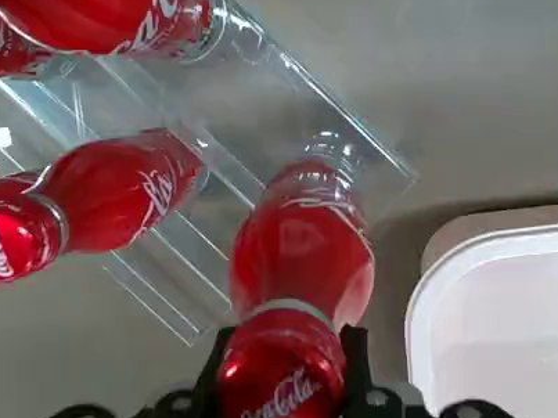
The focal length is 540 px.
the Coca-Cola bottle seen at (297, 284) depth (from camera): 165 mm
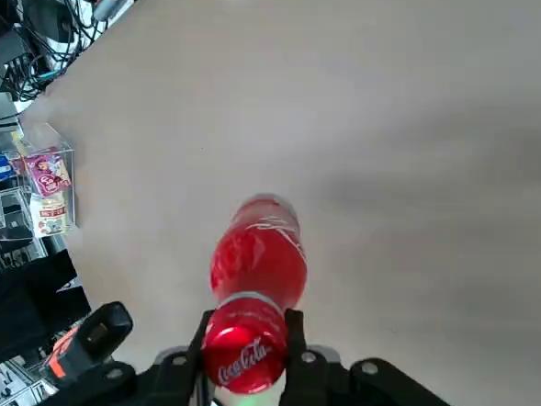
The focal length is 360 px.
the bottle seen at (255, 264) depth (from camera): 172 mm
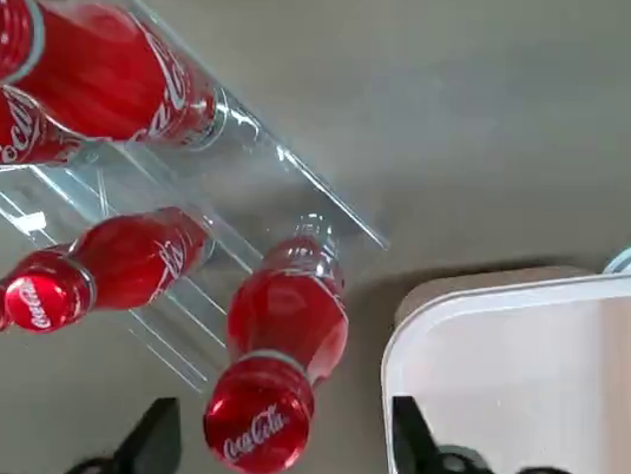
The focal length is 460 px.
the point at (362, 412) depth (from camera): 468 mm
